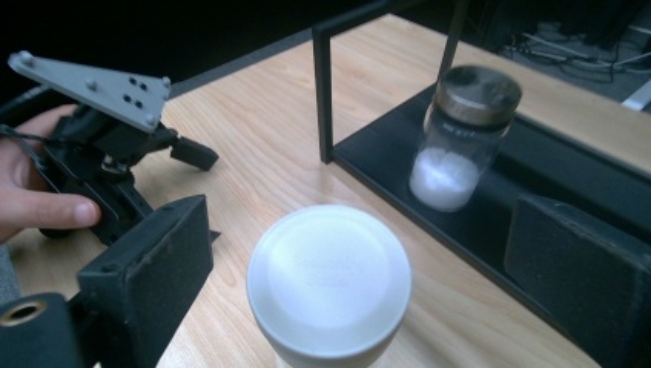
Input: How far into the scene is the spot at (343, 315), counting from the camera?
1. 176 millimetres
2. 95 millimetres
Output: 2. 95 millimetres
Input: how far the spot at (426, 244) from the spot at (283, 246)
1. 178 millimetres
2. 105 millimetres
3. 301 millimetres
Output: 1. 178 millimetres
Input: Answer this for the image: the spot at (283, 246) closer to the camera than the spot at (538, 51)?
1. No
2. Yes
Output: 2. Yes
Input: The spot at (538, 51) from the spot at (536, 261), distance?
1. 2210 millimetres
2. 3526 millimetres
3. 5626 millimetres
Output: 1. 2210 millimetres
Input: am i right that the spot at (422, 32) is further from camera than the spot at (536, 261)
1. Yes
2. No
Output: 1. Yes
